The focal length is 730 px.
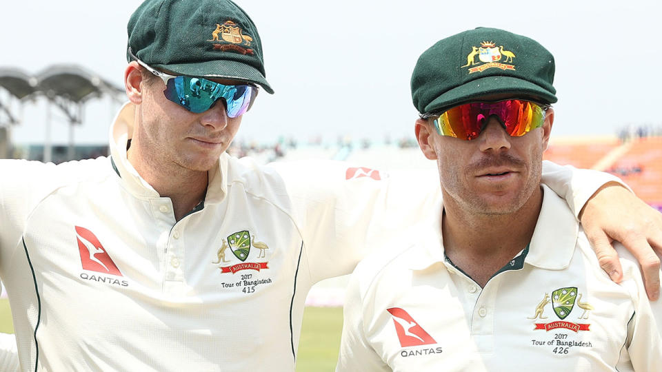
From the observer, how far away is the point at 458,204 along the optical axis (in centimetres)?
281

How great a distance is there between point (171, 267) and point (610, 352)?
5.52 feet

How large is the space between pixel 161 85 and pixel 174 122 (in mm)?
162

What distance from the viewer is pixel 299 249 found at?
322 centimetres

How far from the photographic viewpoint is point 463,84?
2.60m

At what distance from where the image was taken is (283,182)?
3.34m

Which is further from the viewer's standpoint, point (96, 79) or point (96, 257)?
point (96, 79)

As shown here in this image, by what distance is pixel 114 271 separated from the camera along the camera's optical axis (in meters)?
2.96

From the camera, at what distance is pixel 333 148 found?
35.1 metres

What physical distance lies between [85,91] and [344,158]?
13318mm

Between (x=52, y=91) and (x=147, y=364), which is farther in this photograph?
(x=52, y=91)

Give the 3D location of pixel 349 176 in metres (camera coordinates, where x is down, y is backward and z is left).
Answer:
(-0.04, -3.48, -0.09)

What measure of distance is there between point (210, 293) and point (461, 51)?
4.54 feet

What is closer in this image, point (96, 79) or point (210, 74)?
point (210, 74)

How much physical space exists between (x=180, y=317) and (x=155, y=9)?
1.26m

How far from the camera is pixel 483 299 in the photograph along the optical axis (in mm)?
2637

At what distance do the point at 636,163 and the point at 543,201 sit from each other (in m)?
30.0

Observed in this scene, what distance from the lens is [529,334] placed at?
2568 millimetres

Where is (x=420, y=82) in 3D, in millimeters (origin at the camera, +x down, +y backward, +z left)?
(-389, -2740, -337)

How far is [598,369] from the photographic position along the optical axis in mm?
2471

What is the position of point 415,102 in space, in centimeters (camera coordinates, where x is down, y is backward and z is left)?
(-32, -283, -33)
